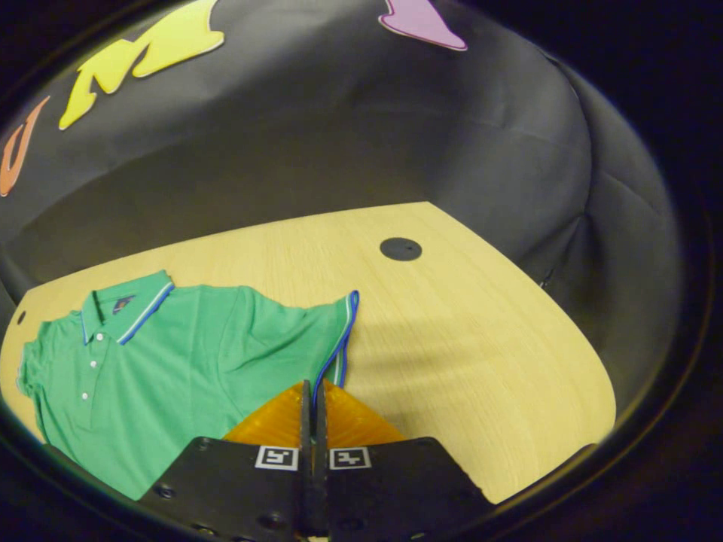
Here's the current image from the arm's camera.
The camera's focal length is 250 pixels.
**Question:** Measure the straight-line distance from the wooden table at (474,346) to the surface at (208,108).
**Answer:** Approximately 41.3cm

**Question:** Measure the straight-line distance from the surface at (235,188) to the green shirt at (150,354).
**Answer:** Approximately 27.3cm

**Question:** Measure the straight-line distance from the surface at (210,302) to the surface at (343,306).
**Answer:** Approximately 13.9cm

**Question:** Measure the straight-line distance from the surface at (172,164) to the surface at (355,349).
**Answer:** Approximately 34.6cm

**Question:** Would the green shirt at (150,354) be farther from the viewpoint than the surface at (172,164)?
**Answer:** Nope

**Question:** What's the distance from my viewpoint to the surface at (355,349)?
**Answer:** Approximately 18.6cm

**Question:** Find the distance between the wooden table at (474,346) and the camera.
**Answer:** Approximately 18.8cm

**Question:** Which of the surface at (235,188) and the surface at (343,306) is the camera farther from?
**Answer:** The surface at (235,188)

